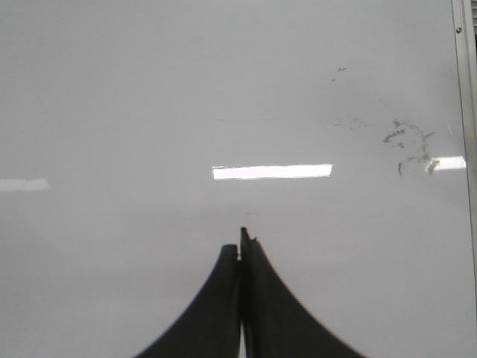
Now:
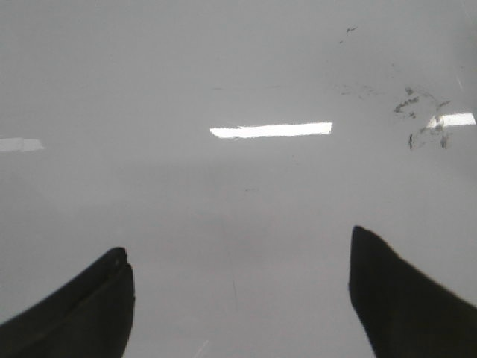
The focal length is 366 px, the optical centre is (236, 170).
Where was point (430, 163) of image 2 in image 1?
[419, 189]
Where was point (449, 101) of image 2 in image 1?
[434, 133]
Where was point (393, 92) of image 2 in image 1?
[382, 124]
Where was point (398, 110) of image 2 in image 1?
[387, 140]
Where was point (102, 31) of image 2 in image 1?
[117, 69]
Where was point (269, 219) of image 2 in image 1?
[268, 242]
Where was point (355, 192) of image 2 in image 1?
[349, 216]
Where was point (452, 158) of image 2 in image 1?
[439, 185]
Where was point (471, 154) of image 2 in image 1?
[457, 181]
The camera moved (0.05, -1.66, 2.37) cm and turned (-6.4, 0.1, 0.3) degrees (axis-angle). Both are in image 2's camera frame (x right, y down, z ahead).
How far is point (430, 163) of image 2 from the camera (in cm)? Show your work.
Same point in image 1: (419, 189)
Lens distortion: small
Without the rotation = (419, 189) rotated by (6.4, -0.1, -0.3) degrees = (418, 147)
Parallax in y = 147 - 163 = -16 px
Pixels from centre = 147 - 170 = -23 px
Depth = (focal length * move down - pixels from centre * move ahead) / parallax = (366 * (-1.66) - (-23) * 2.37) / (-16) = (-607.56 - (-54.51)) / (-16) = -553.05 / (-16) = 34.6 cm
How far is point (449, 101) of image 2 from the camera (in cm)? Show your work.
Same point in image 1: (434, 133)
Lens distortion: small
Without the rotation = (434, 133) rotated by (6.4, -0.1, -0.3) degrees = (436, 90)
Parallax in x = 436 - 449 = -13 px
Pixels from centre = 436 - 236 = 200 px
Depth = (focal length * move right - pixels from centre * move ahead) / parallax = (366 * 0.05 - 200 * 2.37) / (-13) = (18.3 - 474) / (-13) = -455.7 / (-13) = 35.1 cm
